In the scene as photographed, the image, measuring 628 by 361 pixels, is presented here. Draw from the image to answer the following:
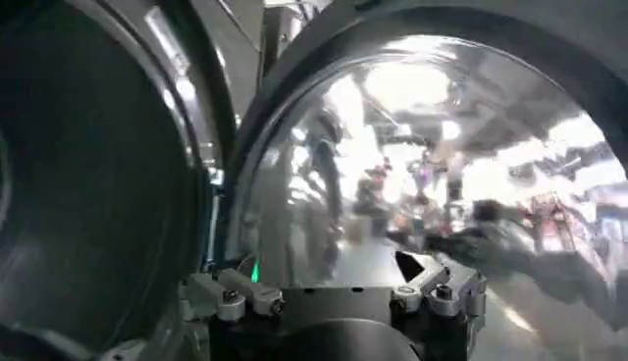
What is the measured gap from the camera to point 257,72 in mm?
594

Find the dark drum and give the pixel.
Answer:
[88,177]
